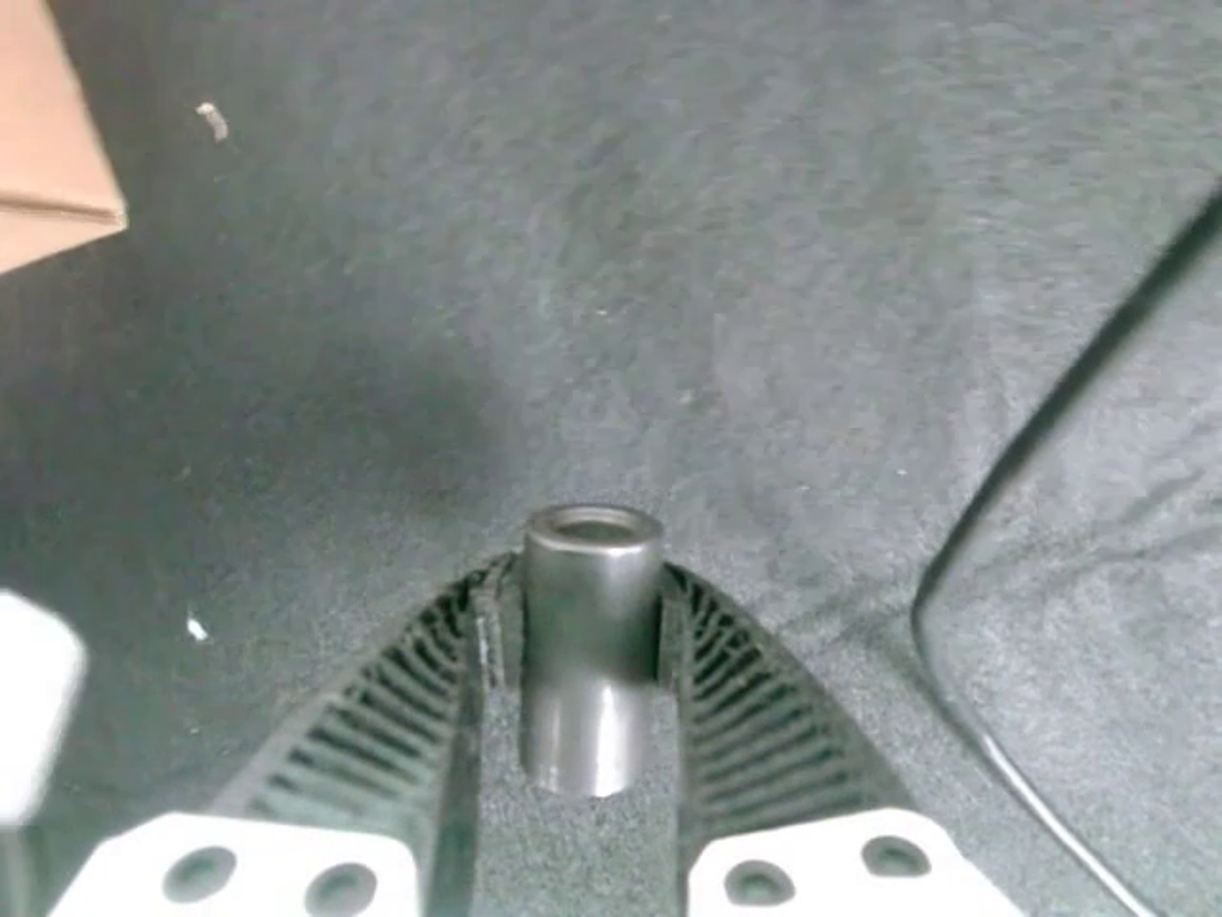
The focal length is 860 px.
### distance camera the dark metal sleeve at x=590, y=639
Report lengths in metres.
It's roughly 0.115m from the lens.

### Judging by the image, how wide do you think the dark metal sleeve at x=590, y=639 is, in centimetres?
Approximately 1.9cm.

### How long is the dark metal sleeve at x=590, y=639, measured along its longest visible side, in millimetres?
I make the dark metal sleeve at x=590, y=639 about 41mm.

